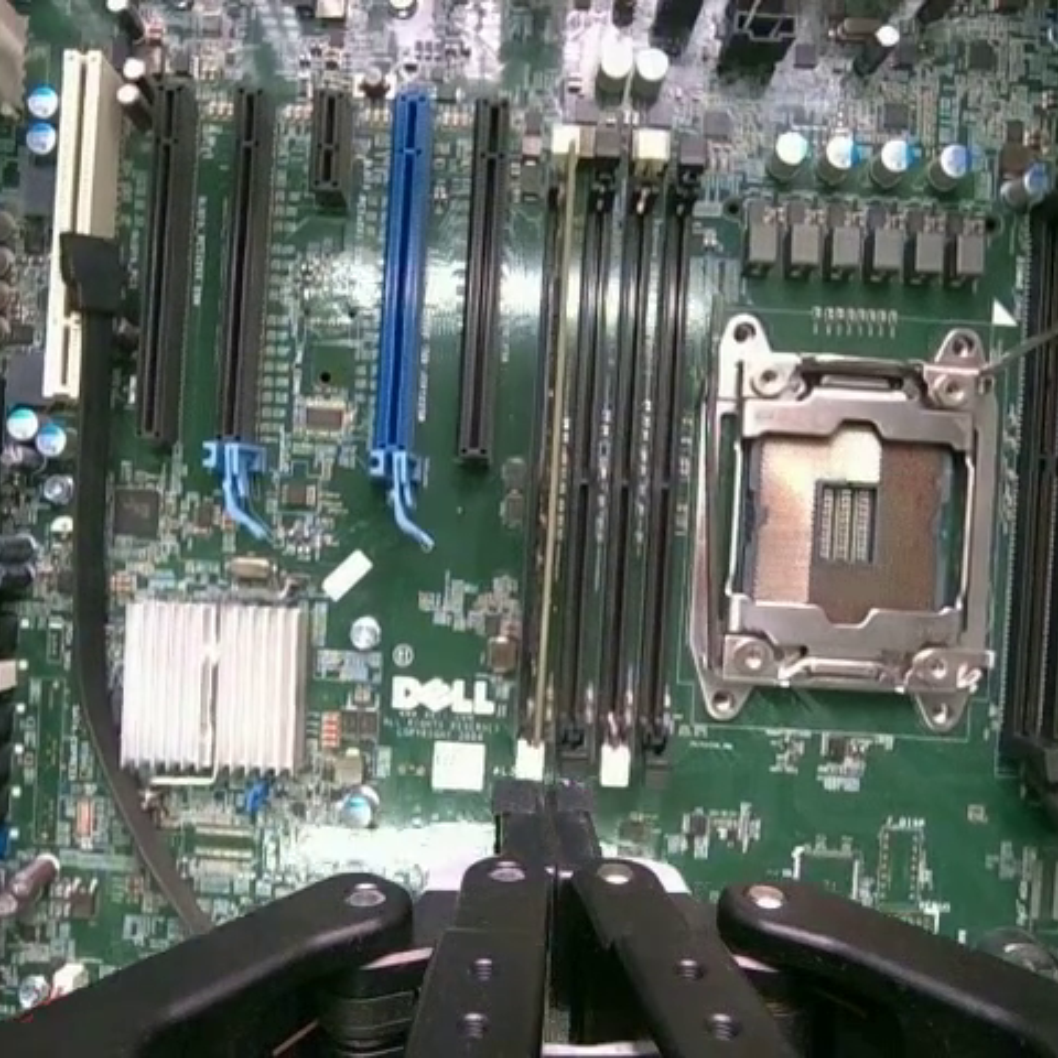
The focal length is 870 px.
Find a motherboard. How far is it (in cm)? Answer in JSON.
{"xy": [576, 428], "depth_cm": 22.1}
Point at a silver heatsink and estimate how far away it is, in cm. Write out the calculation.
Pixel: (214, 671)
Opposite edges: (124, 685), (303, 693)
Apparent size = sqrt((303 - 124)**2 + (693 - 685)**2) = 179 px
Physical size ~ 4.4 cm
Depth = focal length * physical size / apparent size = 870 * 4.4 / 179 = 21.4 cm
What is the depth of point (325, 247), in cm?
22.5
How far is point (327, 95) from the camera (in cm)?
21.4
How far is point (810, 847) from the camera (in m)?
0.223
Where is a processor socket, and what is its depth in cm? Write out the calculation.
Pixel: (847, 468)
Opposite edges: (839, 689), (852, 358)
Apparent size = sqrt((852 - 839)**2 + (689 - 358)**2) = 331 px
Physical size ~ 8.3 cm
Depth = focal length * physical size / apparent size = 870 * 8.3 / 331 = 21.8 cm
